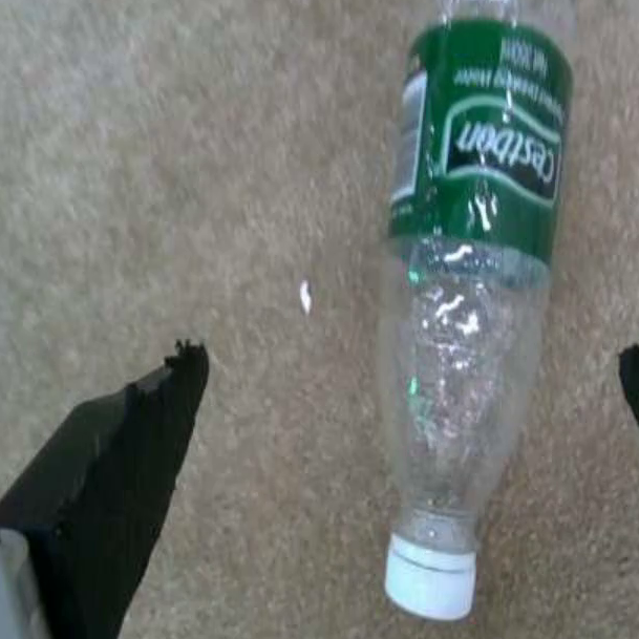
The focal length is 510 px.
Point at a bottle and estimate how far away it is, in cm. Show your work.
Location: (466, 291)
Opposite edges: (381, 291), (544, 309)
Size in the image = sqrt((544 - 381)^2 + (309 - 291)^2) = 164 px
Actual size ≈ 6.0 cm
Depth = focal length * actual size / size in the image = 510 * 6.0 / 164 = 18.7 cm
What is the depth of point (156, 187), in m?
0.240
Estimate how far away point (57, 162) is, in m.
0.244
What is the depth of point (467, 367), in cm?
18.4
